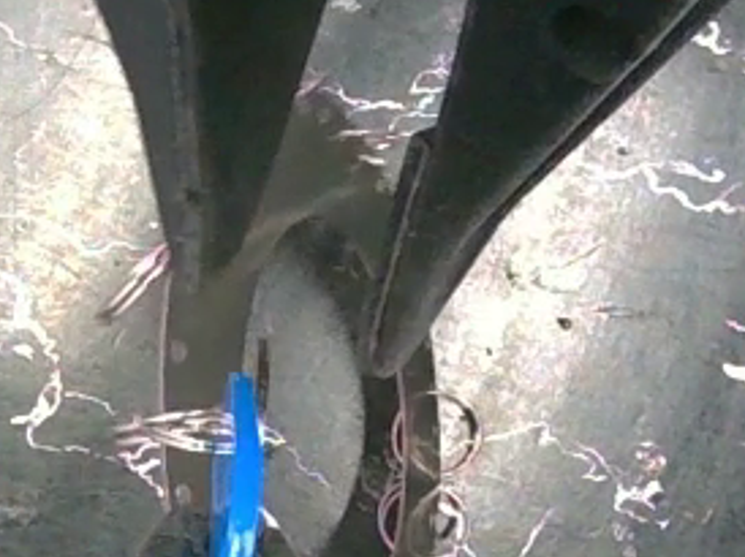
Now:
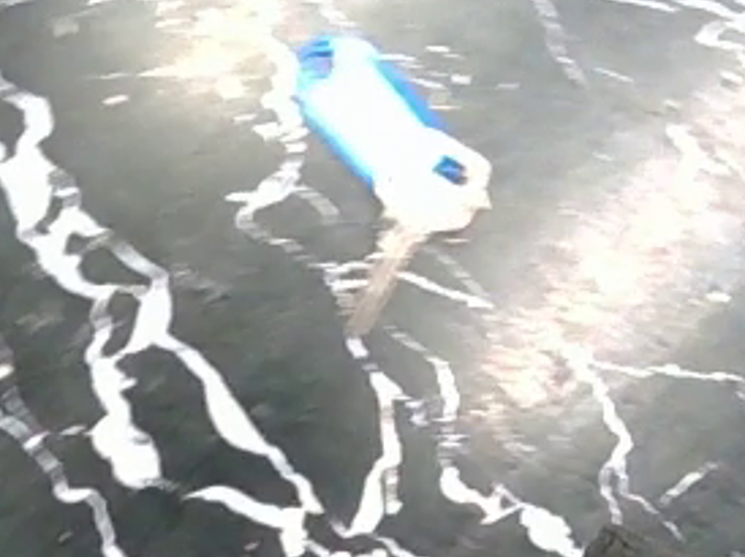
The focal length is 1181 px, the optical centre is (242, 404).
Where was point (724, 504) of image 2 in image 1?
[576, 544]
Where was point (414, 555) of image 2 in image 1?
out of view
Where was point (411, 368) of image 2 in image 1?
hidden
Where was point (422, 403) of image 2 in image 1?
hidden
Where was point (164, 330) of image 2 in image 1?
out of view
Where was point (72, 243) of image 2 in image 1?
out of view
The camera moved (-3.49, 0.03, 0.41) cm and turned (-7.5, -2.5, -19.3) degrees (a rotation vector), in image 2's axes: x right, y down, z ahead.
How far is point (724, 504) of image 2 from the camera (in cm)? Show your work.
Same point in image 1: (576, 544)
Lens distortion: small
Corrected for the turn = (576, 544) rotated by (7.5, 2.5, 19.3) degrees = (587, 503)
Disparity in x = 587 - 724 = -137 px
Pixels from centre = 587 - 242 = 345 px
Depth = (focal length * move right - pixels from centre * move ahead) / disparity = (1181 * (-3.49) - 345 * 0.41) / (-137) = (-4121.69 - 141.45) / (-137) = -4263.14 / (-137) = 31.1 cm
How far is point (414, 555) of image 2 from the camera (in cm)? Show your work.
Same point in image 1: out of view, so can't triangulate
Estimated depth: about 30.8 cm
